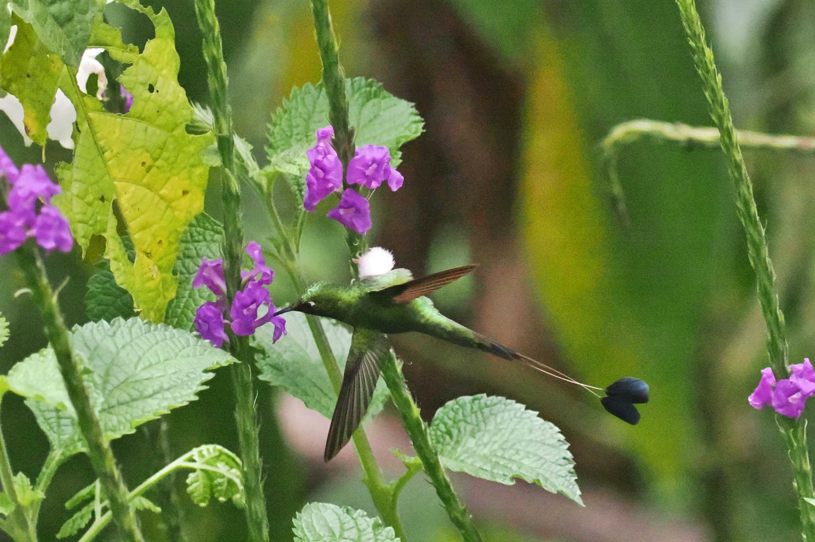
Input: 11 centimetres wide hole, the green leaf seen at <138, 166> pass or not
Output: Yes
Input: Tell me the actual length of the hummingbird seen at <415, 315>. Report lengths in cm.
Output: 11.9 centimetres
Input: How far into the scene is the thin stem seen at <427, 450>, counting from the camera (cm)?
Output: 39.5 centimetres
Input: Judging by the image, how wide do you think the thin stem seen at <427, 450> is (cm)?
Output: 0.5 centimetres
